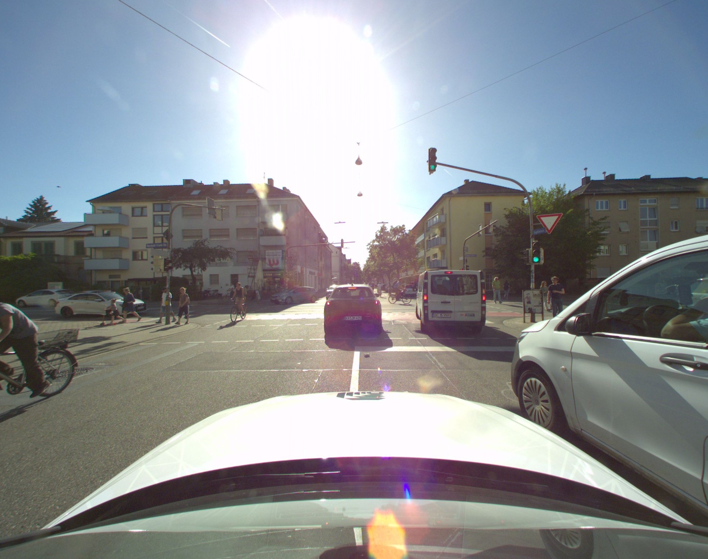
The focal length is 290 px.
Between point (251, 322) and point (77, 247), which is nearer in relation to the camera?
point (251, 322)

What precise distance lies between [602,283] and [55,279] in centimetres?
4593

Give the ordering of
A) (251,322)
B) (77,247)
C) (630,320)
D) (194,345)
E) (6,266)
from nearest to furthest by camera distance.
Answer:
(630,320)
(194,345)
(251,322)
(6,266)
(77,247)

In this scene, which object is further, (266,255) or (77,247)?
(77,247)

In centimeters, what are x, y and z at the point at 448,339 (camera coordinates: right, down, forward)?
(262, 164, 792)

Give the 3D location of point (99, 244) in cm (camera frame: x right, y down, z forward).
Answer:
(-3056, -409, 3500)

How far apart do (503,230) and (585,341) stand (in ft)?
106

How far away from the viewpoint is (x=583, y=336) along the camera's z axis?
2.37 meters

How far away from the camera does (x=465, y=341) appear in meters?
7.65

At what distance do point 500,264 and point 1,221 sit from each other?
61.6m

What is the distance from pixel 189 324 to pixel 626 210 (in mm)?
46950

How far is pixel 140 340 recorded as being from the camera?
28.9ft

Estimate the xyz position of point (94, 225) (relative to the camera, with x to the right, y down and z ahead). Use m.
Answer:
(-32.24, -6.62, 36.12)

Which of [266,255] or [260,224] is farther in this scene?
[260,224]

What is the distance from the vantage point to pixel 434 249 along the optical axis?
4169 cm

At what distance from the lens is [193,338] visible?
8905mm

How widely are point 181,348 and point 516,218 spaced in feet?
99.9

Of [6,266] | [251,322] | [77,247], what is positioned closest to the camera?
[251,322]

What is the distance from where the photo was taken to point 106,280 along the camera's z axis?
120ft

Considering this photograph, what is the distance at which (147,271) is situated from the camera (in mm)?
36267

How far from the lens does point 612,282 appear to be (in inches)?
88.4

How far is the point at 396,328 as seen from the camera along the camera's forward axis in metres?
9.67

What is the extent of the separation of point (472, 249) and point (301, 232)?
71.7 ft
